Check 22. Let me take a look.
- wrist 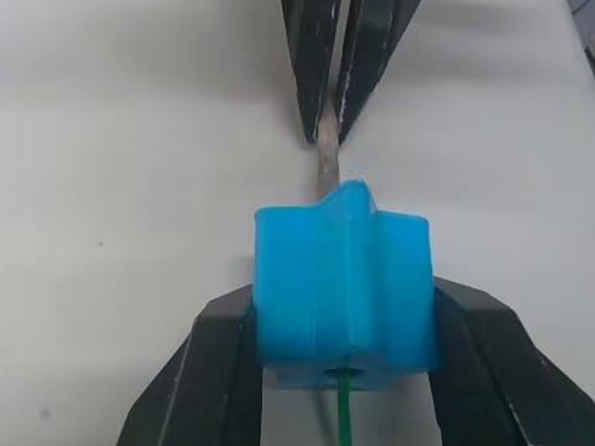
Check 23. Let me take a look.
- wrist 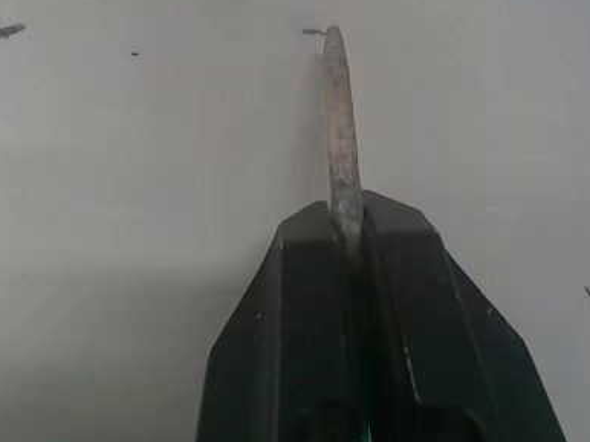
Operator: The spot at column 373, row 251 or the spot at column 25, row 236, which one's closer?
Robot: spot at column 373, row 251
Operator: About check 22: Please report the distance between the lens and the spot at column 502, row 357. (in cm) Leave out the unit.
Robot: 6.5
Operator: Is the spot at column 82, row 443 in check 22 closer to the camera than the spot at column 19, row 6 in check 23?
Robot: yes
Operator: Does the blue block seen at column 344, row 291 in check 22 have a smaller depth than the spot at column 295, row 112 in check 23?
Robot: yes
